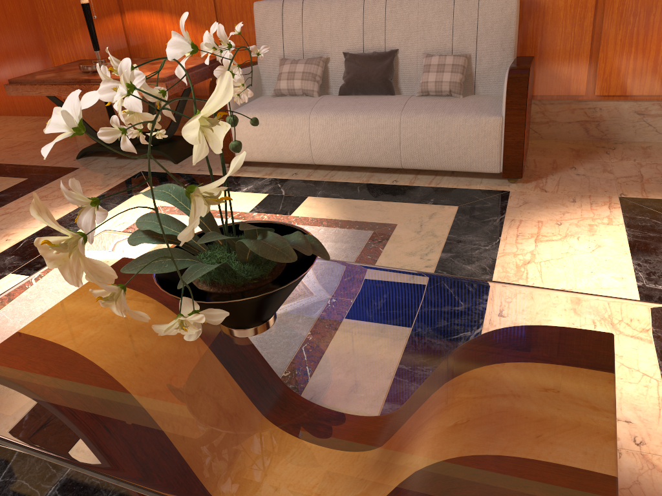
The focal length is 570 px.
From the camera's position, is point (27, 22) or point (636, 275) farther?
point (27, 22)

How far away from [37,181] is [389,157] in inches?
90.3

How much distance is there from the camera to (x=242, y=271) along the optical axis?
109 centimetres

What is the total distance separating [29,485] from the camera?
59.0 inches

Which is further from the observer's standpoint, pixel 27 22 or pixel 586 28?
pixel 27 22

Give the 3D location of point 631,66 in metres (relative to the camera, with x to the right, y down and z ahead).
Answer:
(1.69, -0.89, 3.23)

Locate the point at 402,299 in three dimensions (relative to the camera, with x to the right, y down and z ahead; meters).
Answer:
(0.16, 0.16, 1.25)

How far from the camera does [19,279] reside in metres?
2.53

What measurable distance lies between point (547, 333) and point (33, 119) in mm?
5396

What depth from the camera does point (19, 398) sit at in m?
1.07

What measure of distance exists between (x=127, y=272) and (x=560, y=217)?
84.2 inches

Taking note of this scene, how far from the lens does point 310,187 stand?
126 inches

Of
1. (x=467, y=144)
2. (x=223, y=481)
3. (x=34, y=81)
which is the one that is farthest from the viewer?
(x=34, y=81)

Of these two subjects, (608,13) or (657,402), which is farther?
(608,13)

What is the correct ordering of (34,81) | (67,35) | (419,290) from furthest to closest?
(67,35), (34,81), (419,290)

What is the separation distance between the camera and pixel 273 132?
335 cm

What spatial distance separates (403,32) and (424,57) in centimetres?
20

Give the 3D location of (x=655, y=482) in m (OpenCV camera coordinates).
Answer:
(0.45, 0.36, 0.80)

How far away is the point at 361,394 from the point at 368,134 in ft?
7.51

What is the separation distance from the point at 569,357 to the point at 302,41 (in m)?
2.89

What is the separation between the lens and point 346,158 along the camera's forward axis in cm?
326

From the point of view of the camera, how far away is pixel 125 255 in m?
1.56

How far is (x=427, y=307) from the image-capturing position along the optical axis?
122cm
